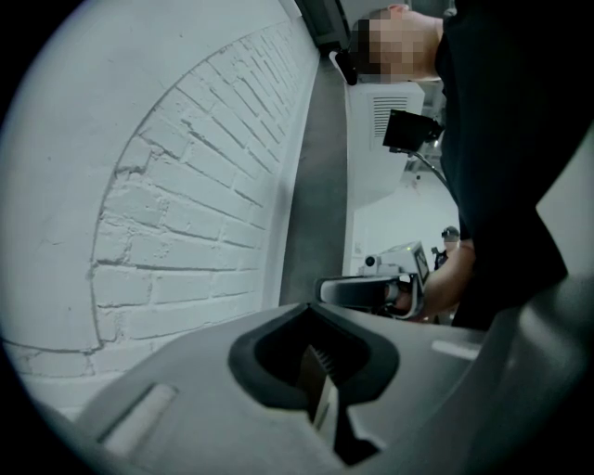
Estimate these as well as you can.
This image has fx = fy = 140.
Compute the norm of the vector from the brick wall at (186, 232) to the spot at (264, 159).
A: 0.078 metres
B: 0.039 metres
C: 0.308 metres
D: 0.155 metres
C

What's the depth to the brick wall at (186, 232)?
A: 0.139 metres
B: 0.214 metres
B

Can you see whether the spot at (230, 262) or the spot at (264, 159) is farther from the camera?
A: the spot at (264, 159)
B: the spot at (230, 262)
A

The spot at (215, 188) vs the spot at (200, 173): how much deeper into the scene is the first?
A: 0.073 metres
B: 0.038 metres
B

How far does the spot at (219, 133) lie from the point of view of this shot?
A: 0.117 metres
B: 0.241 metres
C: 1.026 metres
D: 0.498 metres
B

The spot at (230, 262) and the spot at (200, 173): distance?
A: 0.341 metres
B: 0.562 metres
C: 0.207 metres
C

